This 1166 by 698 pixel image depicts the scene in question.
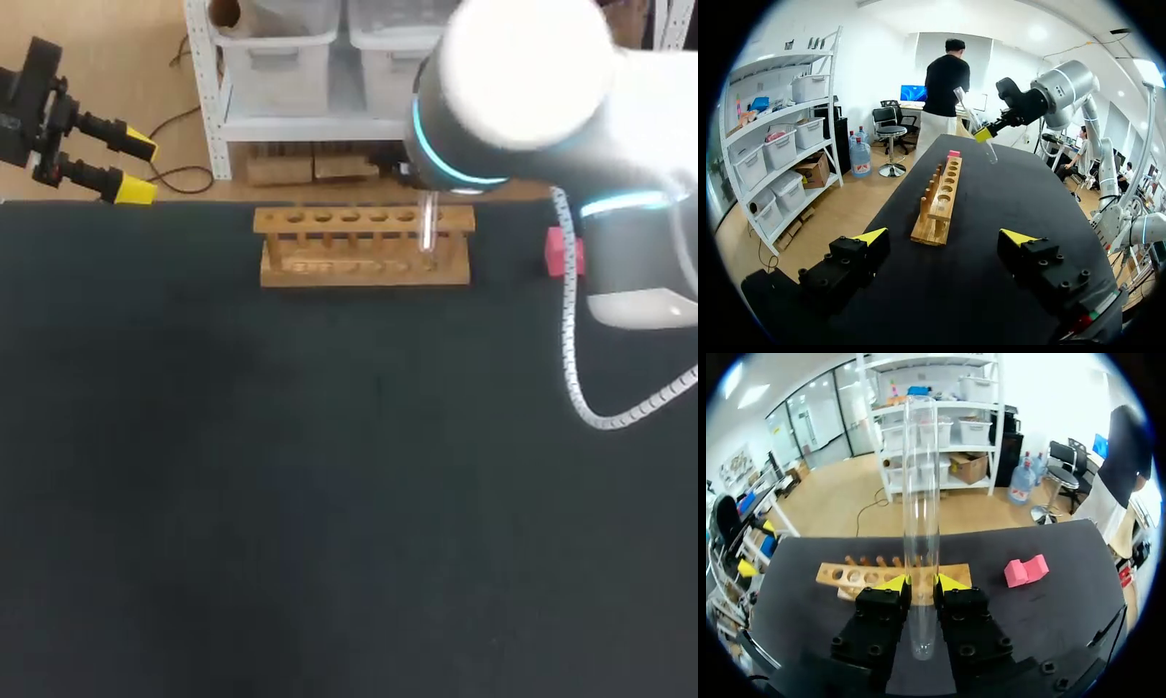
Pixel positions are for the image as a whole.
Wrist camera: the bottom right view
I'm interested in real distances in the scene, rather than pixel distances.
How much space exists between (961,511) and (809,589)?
1.409 meters

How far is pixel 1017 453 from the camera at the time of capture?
1.363 metres

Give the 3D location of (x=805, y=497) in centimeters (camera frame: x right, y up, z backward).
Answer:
(-217.7, 41.8, -207.4)

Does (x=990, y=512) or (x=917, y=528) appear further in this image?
(x=990, y=512)

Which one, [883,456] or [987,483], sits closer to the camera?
[883,456]

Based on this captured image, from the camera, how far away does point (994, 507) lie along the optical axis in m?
1.490

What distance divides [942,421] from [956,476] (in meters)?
0.670

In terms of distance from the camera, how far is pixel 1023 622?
184 mm

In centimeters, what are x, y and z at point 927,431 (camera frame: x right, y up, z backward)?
(0.0, 5.6, -8.4)

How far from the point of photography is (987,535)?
0.334 meters

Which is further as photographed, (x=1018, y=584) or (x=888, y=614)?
(x=1018, y=584)

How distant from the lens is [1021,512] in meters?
1.411

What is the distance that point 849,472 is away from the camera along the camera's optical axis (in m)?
2.428

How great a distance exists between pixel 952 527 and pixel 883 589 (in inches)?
51.33

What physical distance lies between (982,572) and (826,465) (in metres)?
4.009

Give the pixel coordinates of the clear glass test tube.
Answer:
(922, 482)

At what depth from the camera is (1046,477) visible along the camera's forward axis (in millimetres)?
1850

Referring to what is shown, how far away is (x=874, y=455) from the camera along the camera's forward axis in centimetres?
285.8
